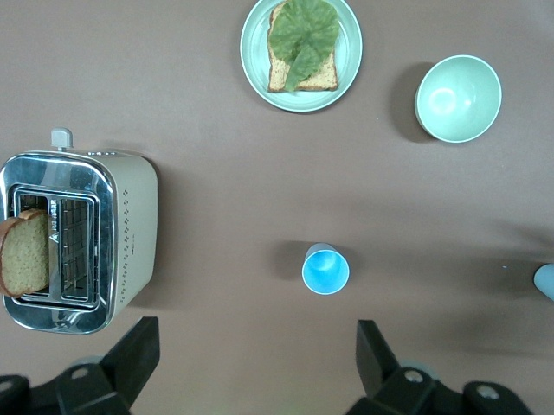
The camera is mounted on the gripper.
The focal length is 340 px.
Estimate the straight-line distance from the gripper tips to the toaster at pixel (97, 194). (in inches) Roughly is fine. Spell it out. fourteen inches
